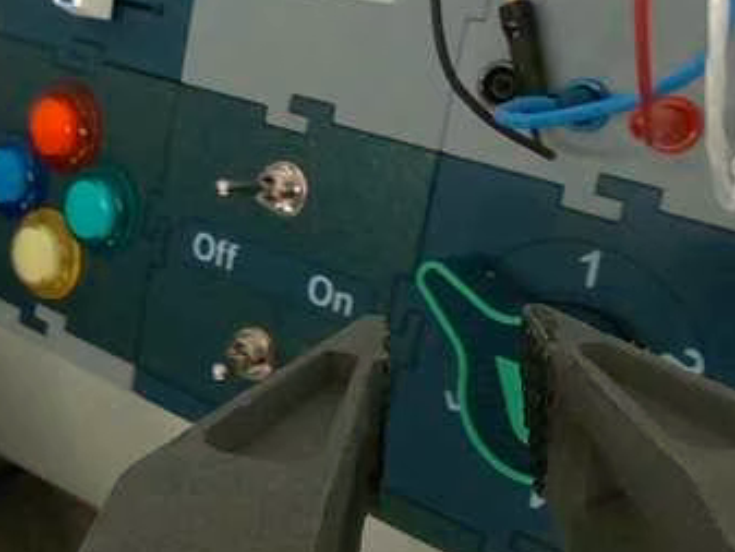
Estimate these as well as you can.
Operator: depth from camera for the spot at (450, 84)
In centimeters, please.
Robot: 24.4 cm
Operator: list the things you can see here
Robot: gripper jaws, coloured buttons or lights, toggle switches, dial with a green outline, wires, plugs
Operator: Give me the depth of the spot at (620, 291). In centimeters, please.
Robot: 23.1 cm
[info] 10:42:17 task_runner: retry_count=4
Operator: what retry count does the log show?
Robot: 4 retries
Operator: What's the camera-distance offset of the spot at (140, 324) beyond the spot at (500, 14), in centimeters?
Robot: 9.2 cm
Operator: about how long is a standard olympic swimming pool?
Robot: 50 metres
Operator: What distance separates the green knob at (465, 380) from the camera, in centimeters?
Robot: 23.5 cm
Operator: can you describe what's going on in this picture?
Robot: a gripper with two dark grey jaws is reaching toward a dark panel made of interlocking tiles. the panel has round coloured buttons or lights, two metal toggle switches marked off and on, and a dial with a green outline. some coloured wires and plugs sit on a grey section at the top right.
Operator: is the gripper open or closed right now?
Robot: the gripper is open, with a gap between its two jaws.
